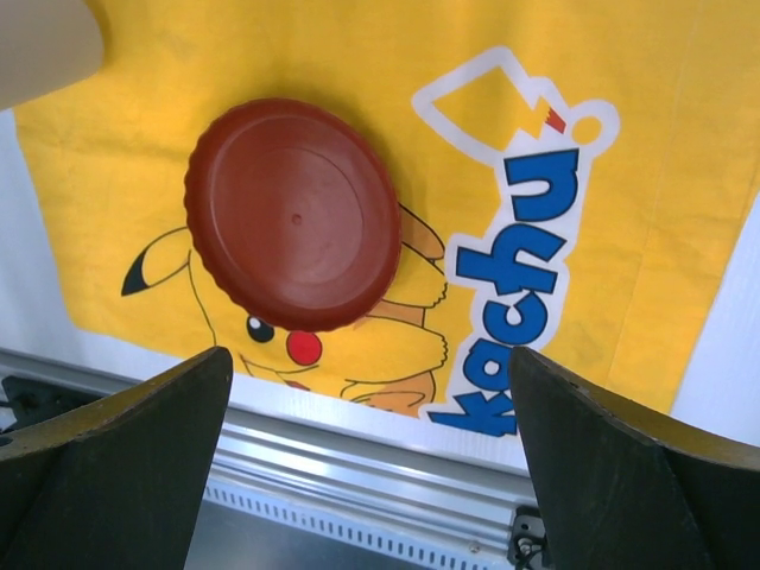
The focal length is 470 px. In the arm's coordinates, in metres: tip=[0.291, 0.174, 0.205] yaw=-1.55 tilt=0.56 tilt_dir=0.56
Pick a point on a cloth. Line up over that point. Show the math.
Cloth: at (568, 145)
Spot straight below the gripper: (456, 215)
Error right in the image ≈ 0.063 m
Error up in the image ≈ 0.049 m
Image right, in the arm's axes = (cos(yaw), sin(yaw)) = (cos(-1.55), sin(-1.55)) = (0.021, -1.000)
Image up, in the arm's axes = (-sin(yaw), cos(yaw)) = (1.000, 0.021)
Move = error right × image right + error up × image up = 0.063 × (0.021, -1.000) + 0.049 × (1.000, 0.021) = (0.050, -0.062) m
Goal = tip + move = (0.291, 0.174) + (0.050, -0.062) = (0.341, 0.112) m
Length of the move = √(0.050² + (-0.062)²) = 0.080 m
Lined up before the move (within 0.02 m)? 0.080 ≥ 0.02, so no
